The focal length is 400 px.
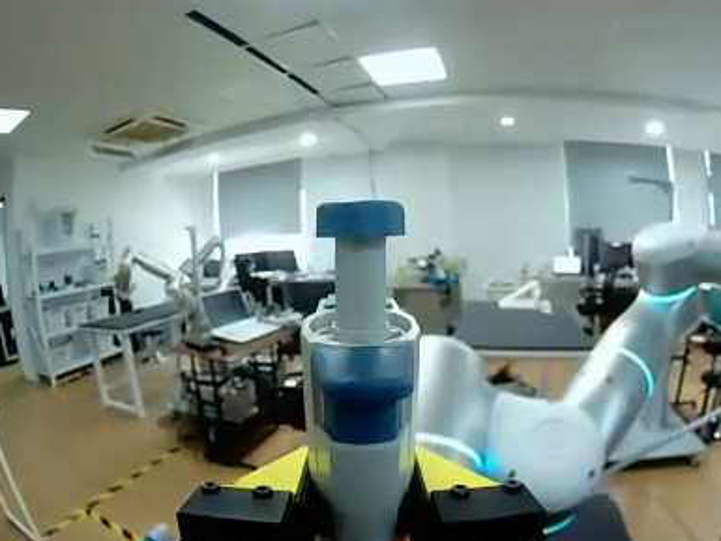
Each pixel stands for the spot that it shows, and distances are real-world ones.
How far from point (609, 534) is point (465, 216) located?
4774 millimetres

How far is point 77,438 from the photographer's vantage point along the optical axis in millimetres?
2186

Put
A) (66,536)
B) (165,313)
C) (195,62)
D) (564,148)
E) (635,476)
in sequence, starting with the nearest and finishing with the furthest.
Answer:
(66,536)
(635,476)
(195,62)
(165,313)
(564,148)

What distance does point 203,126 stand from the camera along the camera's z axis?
3.97m

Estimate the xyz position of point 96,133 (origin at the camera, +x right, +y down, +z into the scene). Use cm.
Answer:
(-276.6, -150.6, 335.8)

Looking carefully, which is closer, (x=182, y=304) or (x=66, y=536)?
(x=66, y=536)

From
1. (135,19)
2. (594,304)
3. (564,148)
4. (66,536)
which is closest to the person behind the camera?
(66,536)

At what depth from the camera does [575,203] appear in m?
4.62

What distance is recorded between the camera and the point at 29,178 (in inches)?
130.59

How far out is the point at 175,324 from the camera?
446.3 centimetres

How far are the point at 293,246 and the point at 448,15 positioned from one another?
168.06 inches

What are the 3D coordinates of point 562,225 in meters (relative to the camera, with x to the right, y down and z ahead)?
(2.607, -0.618, 4.668)

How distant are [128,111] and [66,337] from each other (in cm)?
253.6

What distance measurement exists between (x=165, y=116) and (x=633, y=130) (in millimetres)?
5159

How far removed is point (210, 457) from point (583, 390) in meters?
2.34

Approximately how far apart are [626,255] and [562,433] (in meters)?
5.19

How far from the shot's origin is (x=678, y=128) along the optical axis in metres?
3.24

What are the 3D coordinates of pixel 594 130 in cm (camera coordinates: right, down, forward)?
(278.5, -173.5, 397.1)

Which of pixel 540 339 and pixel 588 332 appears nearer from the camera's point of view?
pixel 540 339

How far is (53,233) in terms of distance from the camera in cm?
362.8

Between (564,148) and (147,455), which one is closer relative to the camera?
(147,455)

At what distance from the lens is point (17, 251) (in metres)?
3.26

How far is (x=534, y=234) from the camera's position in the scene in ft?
15.65
